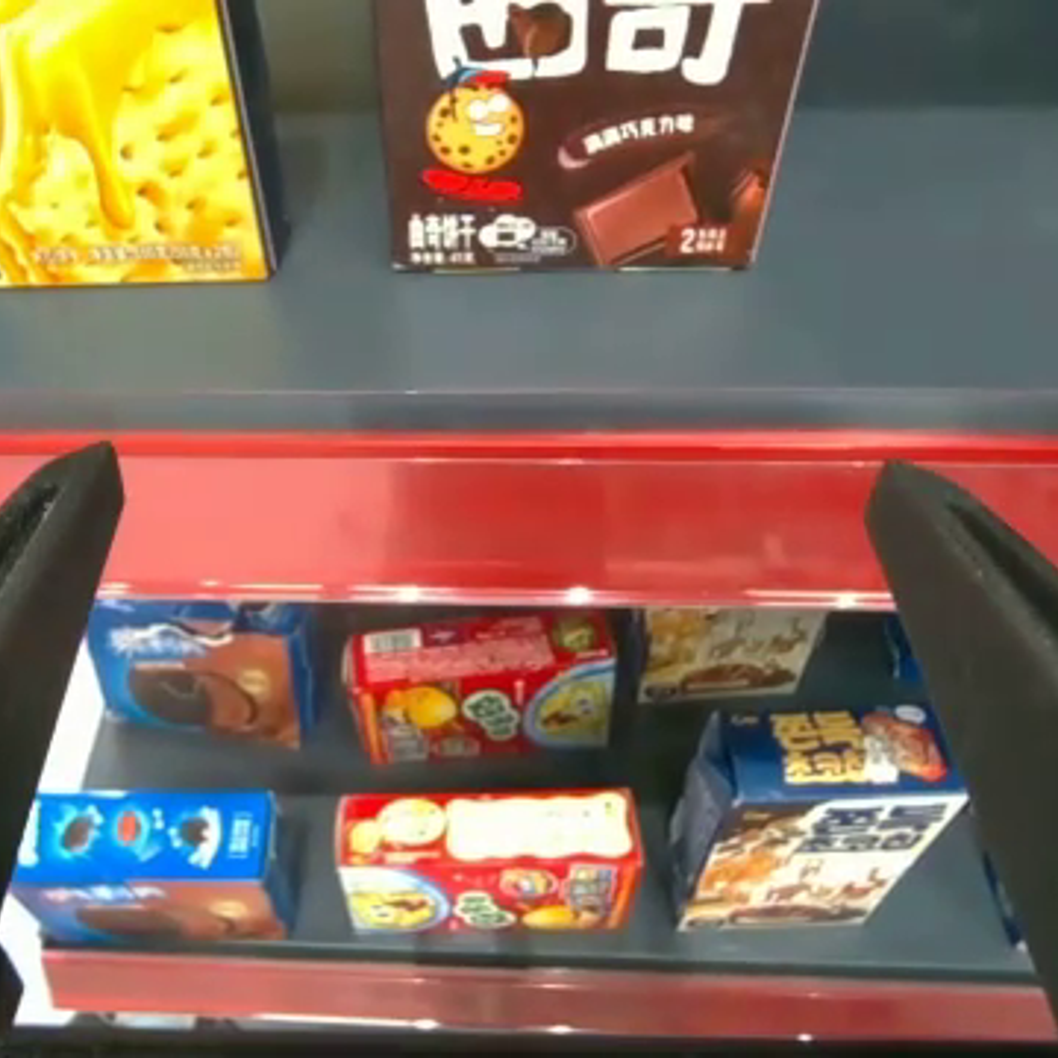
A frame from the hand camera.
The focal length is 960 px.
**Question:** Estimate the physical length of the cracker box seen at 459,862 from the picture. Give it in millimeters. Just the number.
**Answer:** 138

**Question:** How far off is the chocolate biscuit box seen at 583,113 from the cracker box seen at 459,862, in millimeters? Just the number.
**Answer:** 336

